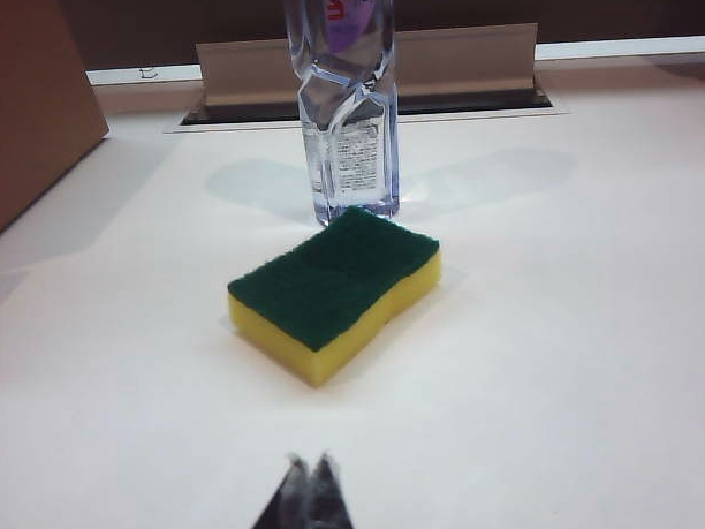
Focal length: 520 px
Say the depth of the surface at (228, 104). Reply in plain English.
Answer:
The surface at (228, 104) lies at roughly 58.6 cm from the camera.
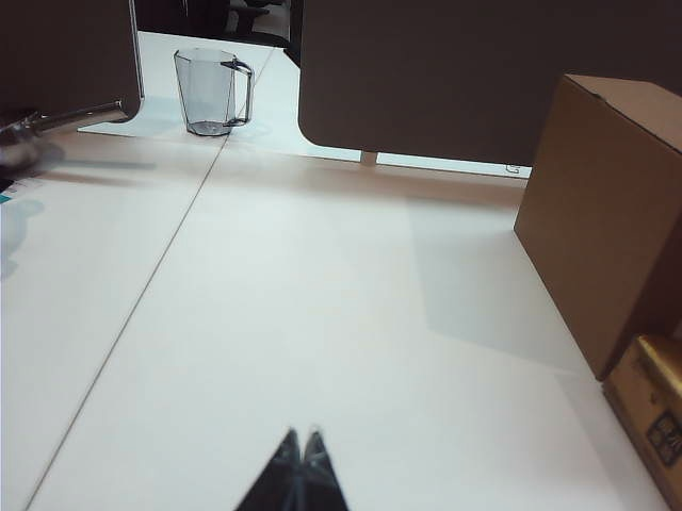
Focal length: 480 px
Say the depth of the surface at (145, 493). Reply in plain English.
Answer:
The surface at (145, 493) lies at roughly 25.6 cm from the camera.
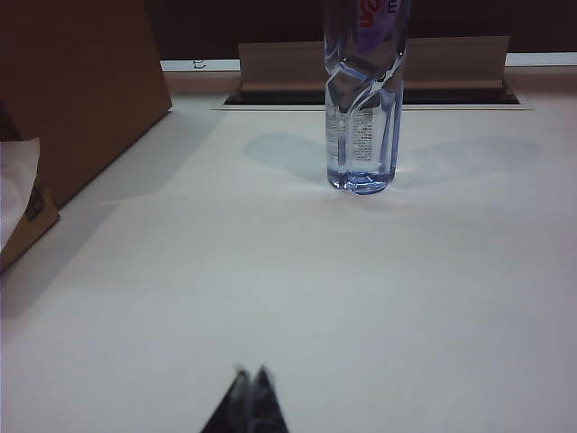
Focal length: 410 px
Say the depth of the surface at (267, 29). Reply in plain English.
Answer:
The surface at (267, 29) lies at roughly 61.0 cm from the camera.
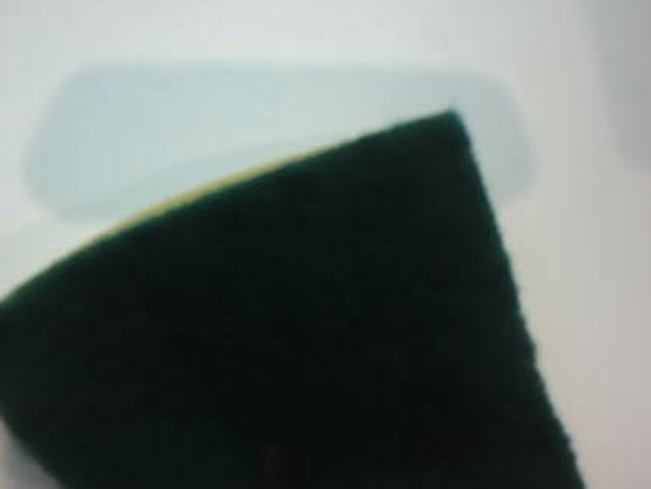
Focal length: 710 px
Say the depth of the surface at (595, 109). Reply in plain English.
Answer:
The surface at (595, 109) lies at roughly 13.2 cm from the camera.
